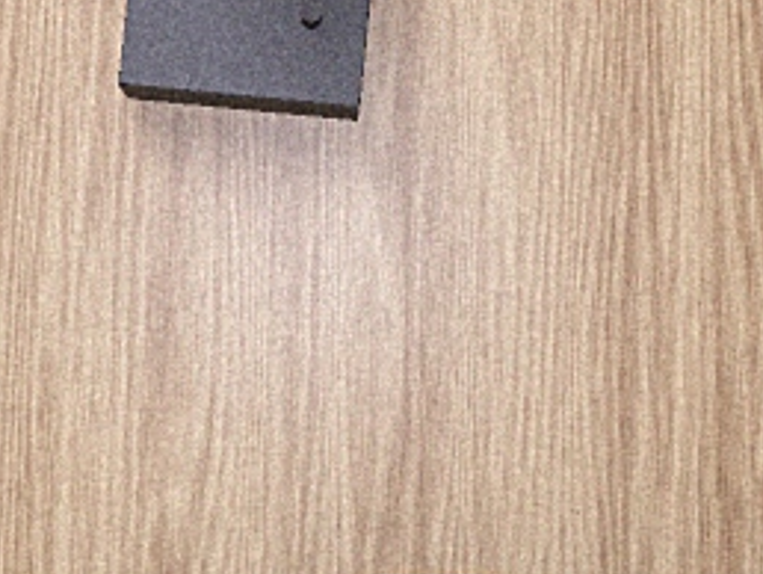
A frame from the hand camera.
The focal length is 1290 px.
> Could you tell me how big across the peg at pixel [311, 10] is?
Approx. 0.005 m.
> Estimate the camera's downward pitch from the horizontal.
Approx. 86 deg.
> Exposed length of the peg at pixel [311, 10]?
Approx. 0.007 m.
